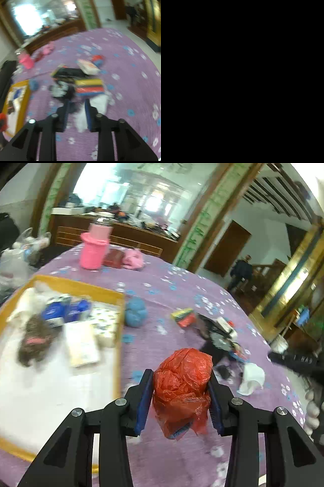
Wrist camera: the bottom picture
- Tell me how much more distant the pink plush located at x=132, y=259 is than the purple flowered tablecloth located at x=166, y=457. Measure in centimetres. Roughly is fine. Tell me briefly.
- Roughly 40 cm farther from the camera.
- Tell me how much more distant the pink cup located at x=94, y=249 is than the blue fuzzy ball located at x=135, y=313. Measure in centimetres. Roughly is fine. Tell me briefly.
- Roughly 9 cm farther from the camera.
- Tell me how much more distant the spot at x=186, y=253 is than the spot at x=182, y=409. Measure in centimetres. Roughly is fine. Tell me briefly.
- Roughly 134 cm farther from the camera.
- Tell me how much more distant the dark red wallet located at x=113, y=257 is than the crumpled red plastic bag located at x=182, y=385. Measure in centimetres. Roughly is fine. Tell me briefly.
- Roughly 43 cm farther from the camera.
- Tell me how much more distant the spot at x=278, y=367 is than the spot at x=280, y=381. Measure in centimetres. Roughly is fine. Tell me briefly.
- Roughly 7 cm farther from the camera.
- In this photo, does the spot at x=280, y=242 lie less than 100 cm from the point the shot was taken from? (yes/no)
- no
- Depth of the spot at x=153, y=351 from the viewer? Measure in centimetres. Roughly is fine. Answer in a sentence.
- It's about 29 cm away.
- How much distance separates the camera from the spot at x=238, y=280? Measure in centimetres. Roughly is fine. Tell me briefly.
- About 321 cm from the camera.
